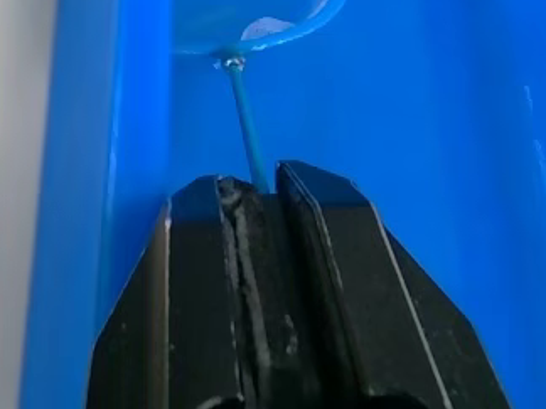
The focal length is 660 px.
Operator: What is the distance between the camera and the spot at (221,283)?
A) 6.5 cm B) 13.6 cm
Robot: A
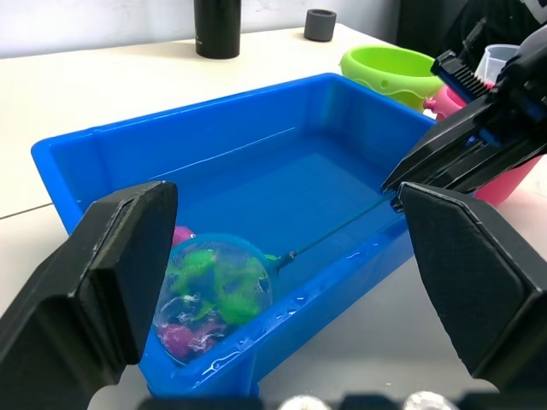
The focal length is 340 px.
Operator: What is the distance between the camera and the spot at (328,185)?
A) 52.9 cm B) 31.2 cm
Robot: B
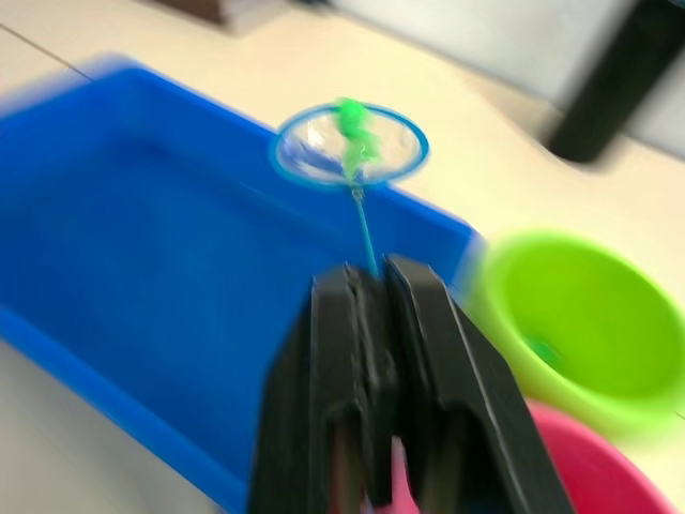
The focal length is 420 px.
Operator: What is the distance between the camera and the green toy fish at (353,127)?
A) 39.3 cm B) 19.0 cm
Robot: B
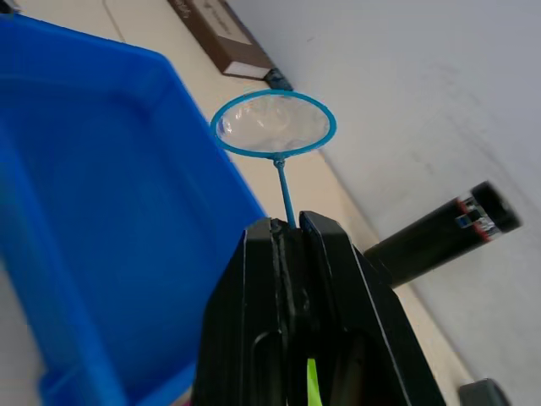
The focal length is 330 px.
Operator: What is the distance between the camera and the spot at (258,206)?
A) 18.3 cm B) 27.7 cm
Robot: B
